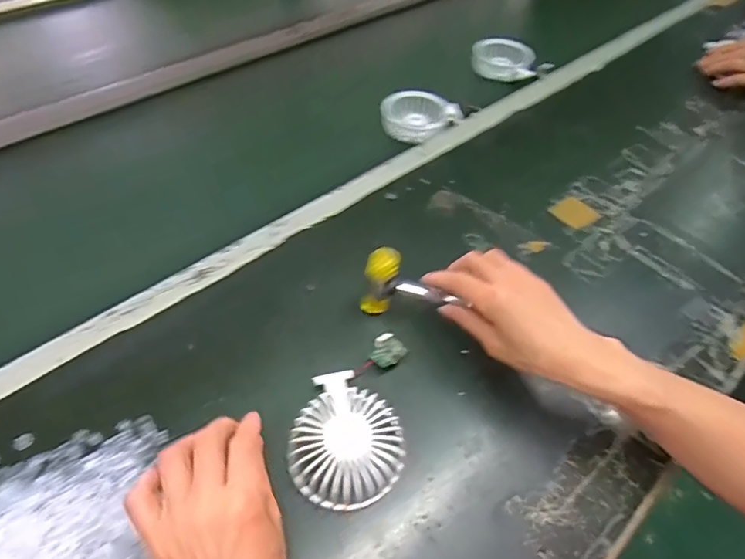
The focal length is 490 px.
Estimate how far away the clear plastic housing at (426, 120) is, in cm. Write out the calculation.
Opposite edges: (380, 117), (464, 117)
Real span ≈ 11.9 cm
Apparent span = 464 - 380 = 84 px
Depth = focal length * real span / apparent span = 490 * 11.9 / 84 = 69.4 cm
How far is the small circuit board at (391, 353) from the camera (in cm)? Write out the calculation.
Opposite edges: (399, 340), (374, 365)
Real span ≈ 3.1 cm
Apparent span = sqrt((399 - 374)^2 + (365 - 340)^2) = 35 px
Depth = focal length * real span / apparent span = 490 * 3.1 / 35 = 43.4 cm
